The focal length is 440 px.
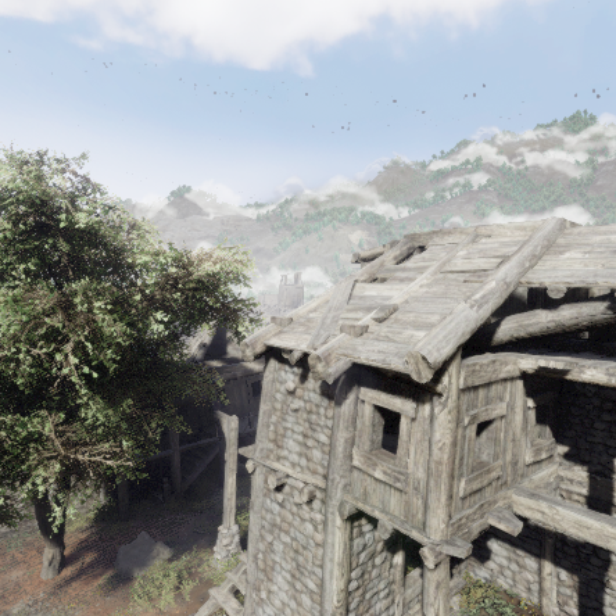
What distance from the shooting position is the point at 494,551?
1130 cm

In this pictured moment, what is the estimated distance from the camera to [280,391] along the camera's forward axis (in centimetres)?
1063

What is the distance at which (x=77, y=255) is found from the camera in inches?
508

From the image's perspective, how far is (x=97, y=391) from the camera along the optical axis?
1356cm

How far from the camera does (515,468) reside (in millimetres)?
8857

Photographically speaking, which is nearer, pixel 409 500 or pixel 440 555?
pixel 440 555

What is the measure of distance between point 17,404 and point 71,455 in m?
4.81

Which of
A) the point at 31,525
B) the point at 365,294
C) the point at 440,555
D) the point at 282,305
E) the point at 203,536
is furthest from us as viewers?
the point at 282,305

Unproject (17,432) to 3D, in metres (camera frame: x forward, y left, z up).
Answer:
(10.99, 6.63, -2.85)

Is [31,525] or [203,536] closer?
[203,536]

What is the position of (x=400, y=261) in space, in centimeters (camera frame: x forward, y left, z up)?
(1323, -285, 141)

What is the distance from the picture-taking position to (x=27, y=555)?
58.1ft

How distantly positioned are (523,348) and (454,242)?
3367 mm

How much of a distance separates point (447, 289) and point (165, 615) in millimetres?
12092

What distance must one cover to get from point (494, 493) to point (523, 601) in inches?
183

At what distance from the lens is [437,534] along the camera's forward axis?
725 centimetres

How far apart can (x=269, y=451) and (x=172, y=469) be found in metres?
12.5

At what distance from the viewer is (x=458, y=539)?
7.31m

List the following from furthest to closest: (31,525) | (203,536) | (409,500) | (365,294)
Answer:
(31,525) → (203,536) → (365,294) → (409,500)

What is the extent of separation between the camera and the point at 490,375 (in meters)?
7.89

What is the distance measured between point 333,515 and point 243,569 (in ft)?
20.3

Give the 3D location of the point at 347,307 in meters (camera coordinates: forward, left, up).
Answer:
(10.29, -0.97, 0.02)

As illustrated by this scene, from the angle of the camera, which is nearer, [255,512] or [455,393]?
[455,393]
